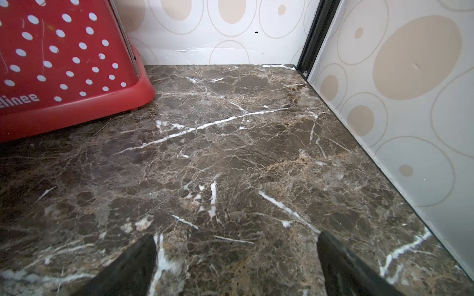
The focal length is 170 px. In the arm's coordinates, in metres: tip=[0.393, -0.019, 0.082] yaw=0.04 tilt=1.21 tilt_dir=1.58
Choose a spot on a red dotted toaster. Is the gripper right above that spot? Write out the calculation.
Red dotted toaster: pixel (64, 64)
Where the gripper would land: (230, 266)
Gap right in the picture: about -0.204 m
Gap up in the picture: about 0.168 m
Picture right, in the arm's axes = (cos(yaw), sin(yaw)) = (cos(0.04), sin(0.04)) = (0.999, 0.040)
Picture up, in the arm's axes = (-sin(yaw), cos(yaw)) = (-0.040, 0.999)
Move = gap right * picture right + gap up * picture up = -0.204 * (0.999, 0.040) + 0.168 * (-0.040, 0.999) = (-0.211, 0.160) m
Target = tip + move = (0.393, -0.019) + (-0.211, 0.160) = (0.182, 0.141) m
Distance to move = sqrt((-0.211)^2 + 0.160^2) = 0.265 m
Lined up (within 0.02 m)? 0.265 >= 0.02, so no
